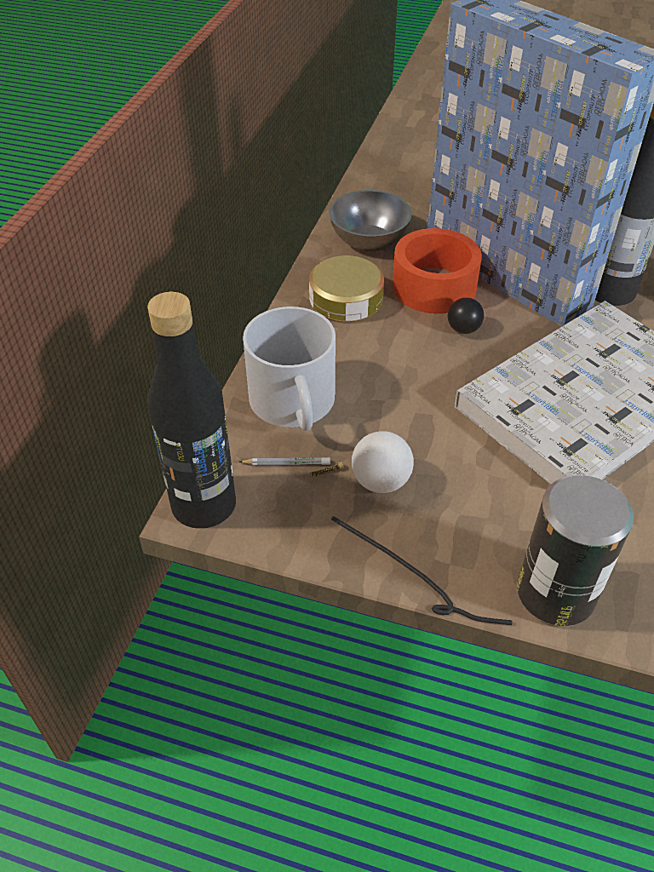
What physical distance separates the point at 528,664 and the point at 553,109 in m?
0.933

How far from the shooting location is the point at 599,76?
0.753 meters

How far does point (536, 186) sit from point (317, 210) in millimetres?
1148

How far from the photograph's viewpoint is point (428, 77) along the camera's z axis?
53.54 inches

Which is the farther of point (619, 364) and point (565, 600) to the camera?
point (619, 364)

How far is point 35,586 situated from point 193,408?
1.816 feet

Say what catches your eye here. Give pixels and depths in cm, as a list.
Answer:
- ball (466, 315): 90.5 cm
- bolt (328, 469): 79.4 cm

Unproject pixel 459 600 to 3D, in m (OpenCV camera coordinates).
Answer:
(0.111, 0.138, 0.705)

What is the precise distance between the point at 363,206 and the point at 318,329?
29.5 centimetres

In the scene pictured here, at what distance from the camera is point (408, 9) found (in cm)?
327.5

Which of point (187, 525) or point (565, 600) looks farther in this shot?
point (187, 525)

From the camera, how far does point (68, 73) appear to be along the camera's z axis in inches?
114.18

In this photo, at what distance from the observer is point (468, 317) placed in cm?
90.5

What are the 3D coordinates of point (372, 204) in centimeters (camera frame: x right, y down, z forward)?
(5.8, -29.3, 106.6)

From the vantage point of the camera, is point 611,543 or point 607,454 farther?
point 607,454

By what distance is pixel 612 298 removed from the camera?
961mm

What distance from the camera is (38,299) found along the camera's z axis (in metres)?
0.943

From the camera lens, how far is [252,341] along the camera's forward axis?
0.836 meters
